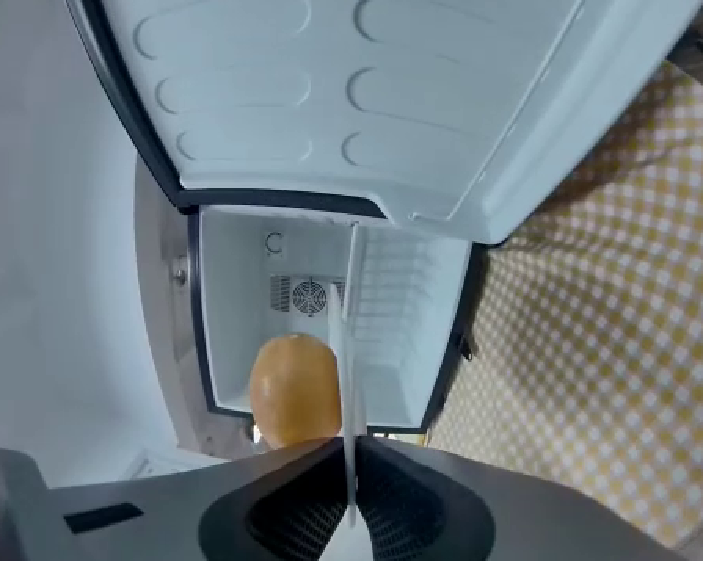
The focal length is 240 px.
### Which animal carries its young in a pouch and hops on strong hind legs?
A kangaroo carries its young in a pouch and hops on strong hind legs.

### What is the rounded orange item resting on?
It is resting on the thin white plate-like object held in your gripper.

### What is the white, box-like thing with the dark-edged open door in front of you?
It looks like a small refrigerator.

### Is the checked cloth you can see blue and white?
No, the checked cloth is yellowish-tan and white.

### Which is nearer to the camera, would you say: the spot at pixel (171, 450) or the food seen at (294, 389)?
the food seen at (294, 389)

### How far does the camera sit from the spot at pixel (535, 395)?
~21.5 cm

